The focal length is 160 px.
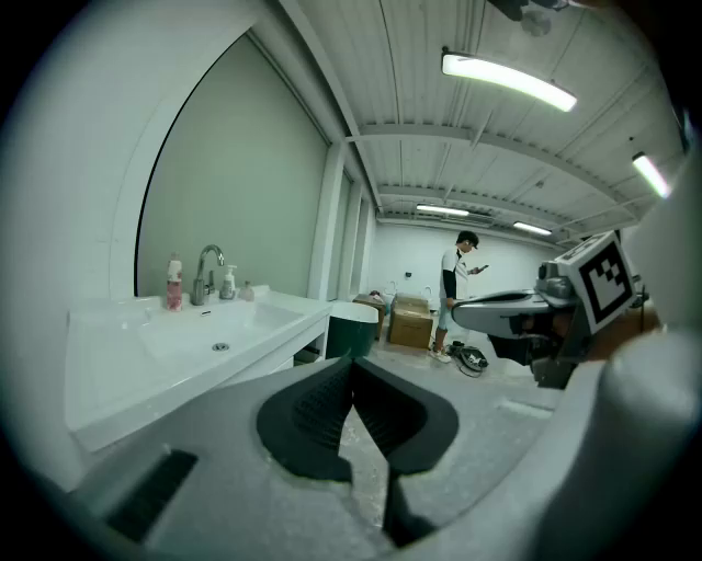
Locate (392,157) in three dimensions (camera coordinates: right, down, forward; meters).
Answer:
(0.669, -2.040, 2.367)

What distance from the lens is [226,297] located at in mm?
698

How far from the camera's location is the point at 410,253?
449.5 centimetres

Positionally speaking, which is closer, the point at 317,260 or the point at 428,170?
the point at 317,260

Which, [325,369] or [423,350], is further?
[423,350]

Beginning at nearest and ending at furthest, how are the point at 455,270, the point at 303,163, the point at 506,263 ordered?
the point at 303,163 → the point at 455,270 → the point at 506,263

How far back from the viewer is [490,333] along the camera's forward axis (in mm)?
124

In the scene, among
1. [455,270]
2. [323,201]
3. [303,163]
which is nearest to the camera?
[303,163]

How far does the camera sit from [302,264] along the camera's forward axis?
1.742 m

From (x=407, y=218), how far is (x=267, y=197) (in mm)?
4106

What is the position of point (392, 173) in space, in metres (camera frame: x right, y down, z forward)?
(0.778, -2.051, 2.860)

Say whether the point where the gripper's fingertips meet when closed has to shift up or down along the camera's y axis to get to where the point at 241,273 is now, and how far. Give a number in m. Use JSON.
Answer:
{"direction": "up", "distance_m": 0.090}

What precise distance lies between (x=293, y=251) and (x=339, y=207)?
1332 mm

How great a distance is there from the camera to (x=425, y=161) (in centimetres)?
232.4

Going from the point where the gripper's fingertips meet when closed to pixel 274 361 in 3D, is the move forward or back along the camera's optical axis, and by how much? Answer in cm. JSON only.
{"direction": "forward", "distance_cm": 37.1}

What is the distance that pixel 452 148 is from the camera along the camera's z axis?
183.3 cm

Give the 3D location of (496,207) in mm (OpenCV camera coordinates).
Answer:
(3110, -1542, 2743)

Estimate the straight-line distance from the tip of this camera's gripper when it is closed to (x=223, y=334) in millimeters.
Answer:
799

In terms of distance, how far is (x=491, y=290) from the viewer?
3957 mm

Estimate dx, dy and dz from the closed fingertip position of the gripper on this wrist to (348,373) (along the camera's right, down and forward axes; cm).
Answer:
(-1.0, 0.6, -1.3)

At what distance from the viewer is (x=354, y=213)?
285.3 cm

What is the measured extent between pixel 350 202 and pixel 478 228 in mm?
3694

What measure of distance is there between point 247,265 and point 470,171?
3498 millimetres

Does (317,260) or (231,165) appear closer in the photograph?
(231,165)

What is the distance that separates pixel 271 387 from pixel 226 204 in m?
1.126

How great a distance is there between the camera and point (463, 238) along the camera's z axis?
1709 millimetres

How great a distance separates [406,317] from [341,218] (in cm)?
186.9
